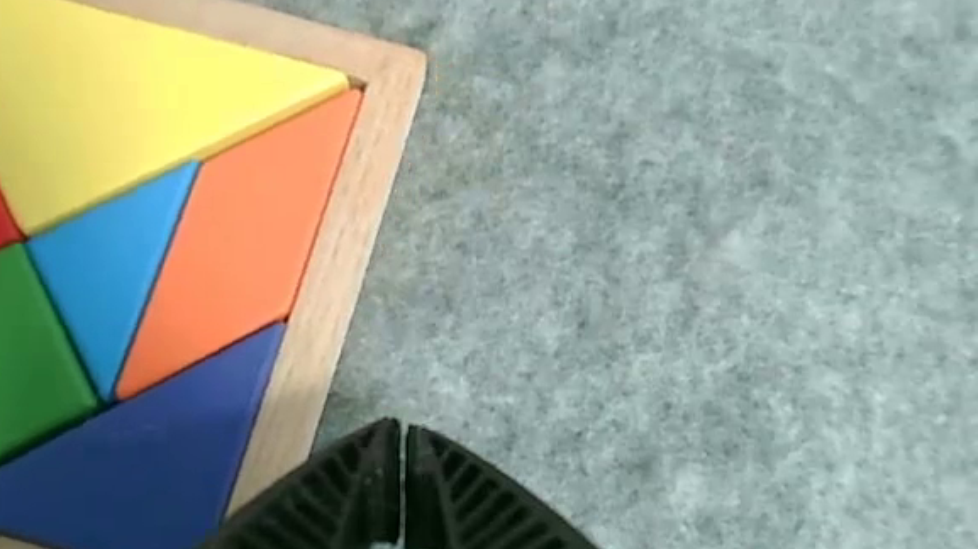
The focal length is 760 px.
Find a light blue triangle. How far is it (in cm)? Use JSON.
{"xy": [99, 260], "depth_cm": 14.2}
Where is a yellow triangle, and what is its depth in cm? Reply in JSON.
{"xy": [83, 99], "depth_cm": 14.9}
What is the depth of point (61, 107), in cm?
14.9
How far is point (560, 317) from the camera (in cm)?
15.3
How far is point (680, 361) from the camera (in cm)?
15.2
